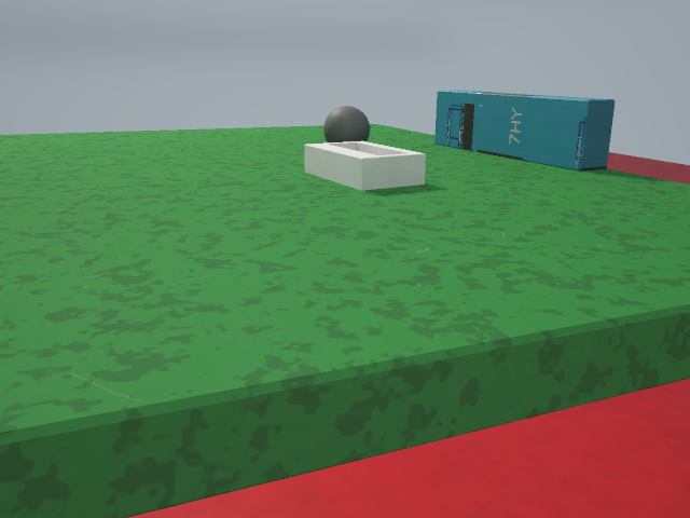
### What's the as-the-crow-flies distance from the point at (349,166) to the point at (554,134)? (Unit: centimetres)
19.7 cm.

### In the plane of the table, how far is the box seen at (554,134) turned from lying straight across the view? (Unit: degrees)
62°.

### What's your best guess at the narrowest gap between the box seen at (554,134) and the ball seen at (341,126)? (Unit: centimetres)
9.7 cm.

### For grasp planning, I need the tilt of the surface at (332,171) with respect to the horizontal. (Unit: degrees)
90°.

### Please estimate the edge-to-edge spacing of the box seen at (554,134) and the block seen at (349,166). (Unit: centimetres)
14.4 cm.

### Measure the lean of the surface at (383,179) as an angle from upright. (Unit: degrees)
0°.

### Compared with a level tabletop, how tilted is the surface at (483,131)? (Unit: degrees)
90°.

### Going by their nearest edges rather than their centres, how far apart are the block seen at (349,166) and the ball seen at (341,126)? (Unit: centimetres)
6.6 cm.

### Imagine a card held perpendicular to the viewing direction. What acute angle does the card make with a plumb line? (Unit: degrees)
17°.

